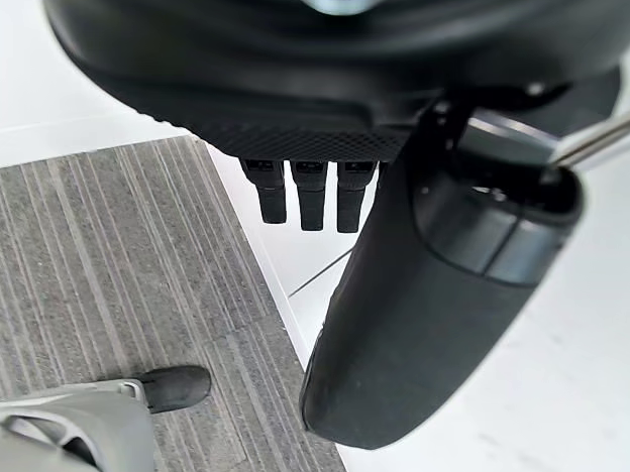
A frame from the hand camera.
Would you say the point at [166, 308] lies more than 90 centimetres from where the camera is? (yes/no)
no
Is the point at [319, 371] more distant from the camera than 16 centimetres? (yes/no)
no
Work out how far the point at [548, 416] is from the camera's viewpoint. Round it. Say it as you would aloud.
fifteen centimetres
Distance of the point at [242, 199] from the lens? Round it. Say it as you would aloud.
fifty-nine centimetres
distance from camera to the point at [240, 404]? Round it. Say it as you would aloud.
fifty-five centimetres
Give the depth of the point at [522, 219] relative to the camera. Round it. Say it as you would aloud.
four centimetres
